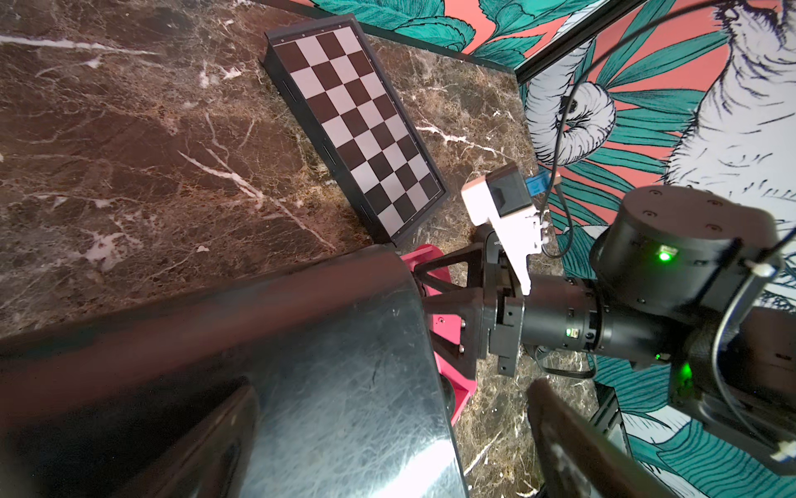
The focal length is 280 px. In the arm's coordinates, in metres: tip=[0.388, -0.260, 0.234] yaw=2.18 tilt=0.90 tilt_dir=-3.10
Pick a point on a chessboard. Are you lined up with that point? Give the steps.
Chessboard: at (330, 80)
Spot straight below the gripper: (352, 383)
Gap right in the picture ≈ 0.031 m (measured parallel to the ground, though from here the point appears left of the landing spot)
Gap up in the picture ≈ 0.266 m
Picture right, in the arm's axes = (cos(yaw), sin(yaw)) = (cos(2.18), sin(2.18)) = (-0.572, 0.820)
Picture up, in the arm's axes = (-sin(yaw), cos(yaw)) = (-0.820, -0.572)
Move = gap right × picture right + gap up × picture up = 0.031 × (-0.572, 0.820) + 0.266 × (-0.820, -0.572) = (-0.236, -0.127) m
Goal = tip + move = (0.388, -0.260) + (-0.236, -0.127) = (0.152, -0.387) m
Length of the move = √((-0.236)² + (-0.127)²) = 0.268 m
Lined up (within 0.02 m)? 0.268 ≥ 0.02, so no
